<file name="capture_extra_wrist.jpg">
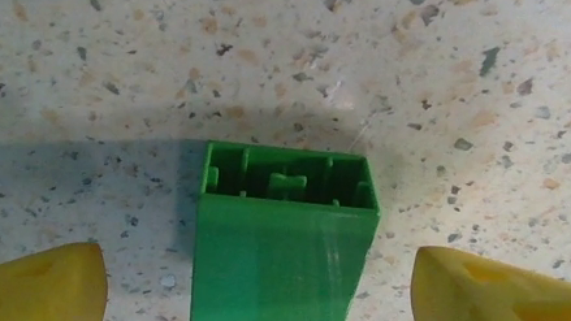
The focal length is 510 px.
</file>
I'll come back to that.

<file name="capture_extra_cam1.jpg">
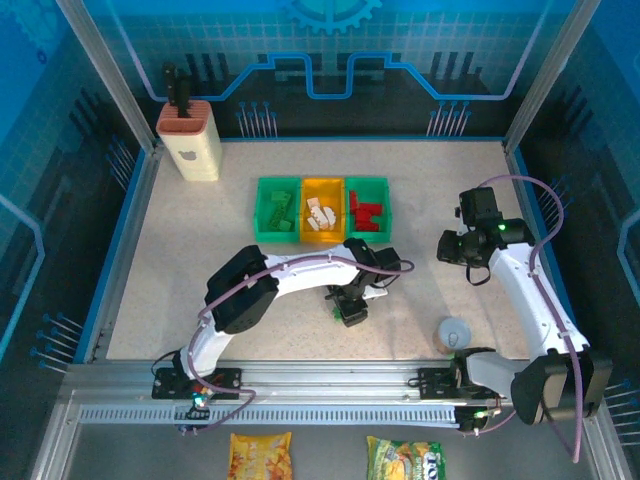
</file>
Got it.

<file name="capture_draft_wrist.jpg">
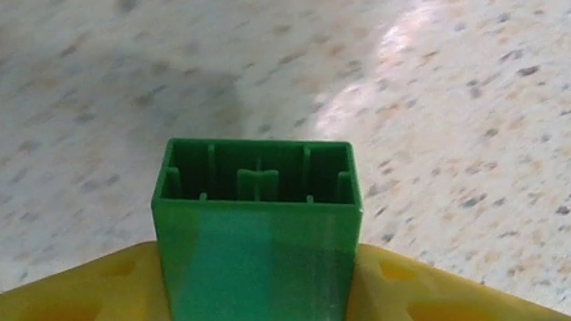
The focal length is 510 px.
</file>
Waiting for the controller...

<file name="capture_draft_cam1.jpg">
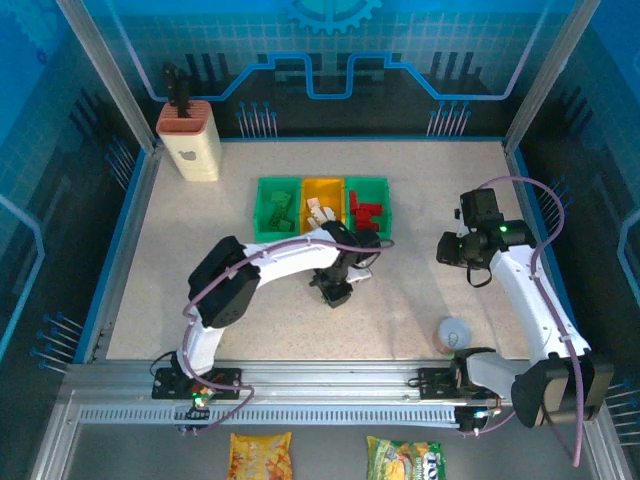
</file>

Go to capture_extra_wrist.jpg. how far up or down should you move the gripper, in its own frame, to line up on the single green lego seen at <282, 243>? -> up 0.007 m
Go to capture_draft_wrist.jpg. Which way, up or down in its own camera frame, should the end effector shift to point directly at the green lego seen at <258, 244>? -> up
